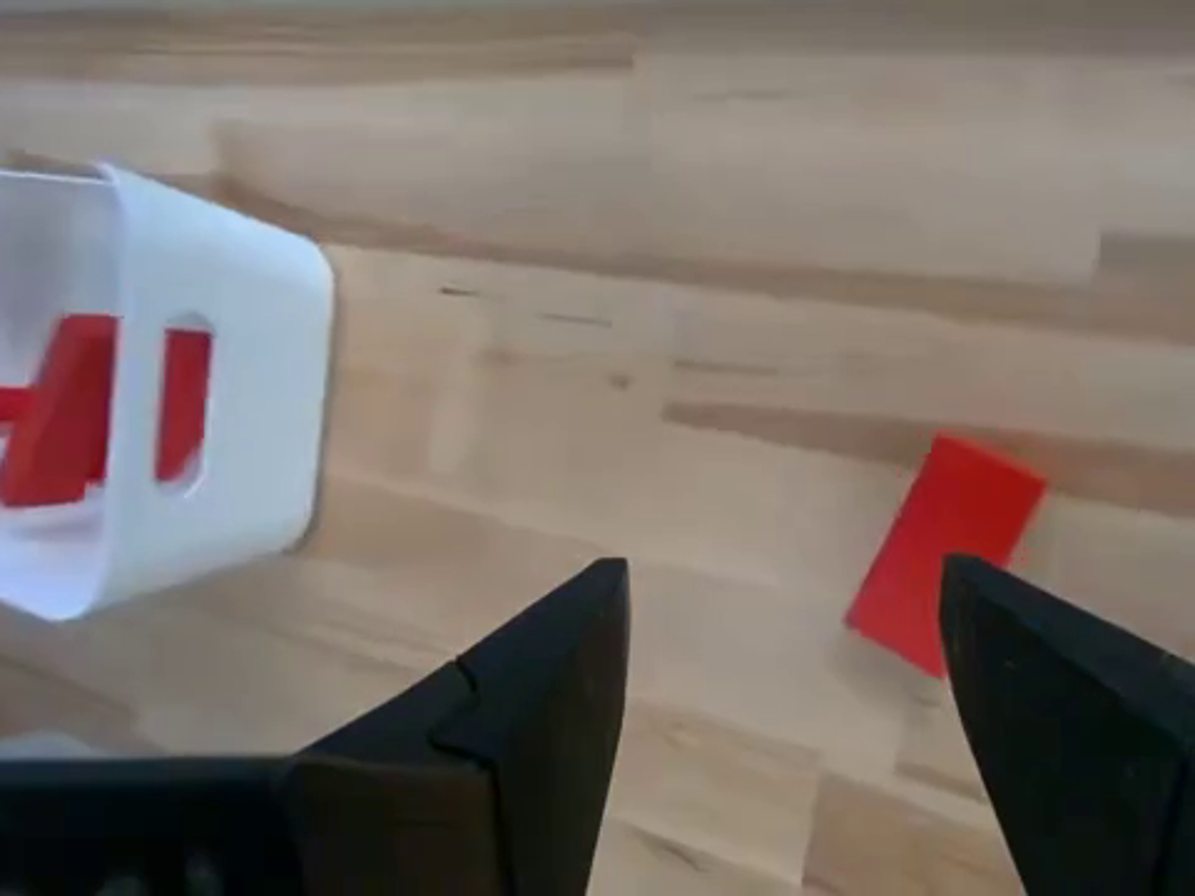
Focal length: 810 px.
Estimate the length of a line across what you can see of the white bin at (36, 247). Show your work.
Physical span ≈ 12.9 cm
Edges: (118, 170), (118, 601)
Span in the image = 601 − 170 = 431 px
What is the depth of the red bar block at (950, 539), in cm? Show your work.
Physical span ≈ 6.0 cm
Edges: (893, 651), (994, 457)
Span in the image = √((994 − 893)² + (651 − 457)²) = 219 px
Distance from the camera = focal length × physical span ÷ span in the image = 810 × 6.0 ÷ 219 = 22.2 cm
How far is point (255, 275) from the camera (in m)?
0.268
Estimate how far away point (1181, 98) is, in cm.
21.0
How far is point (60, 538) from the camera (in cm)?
28.3
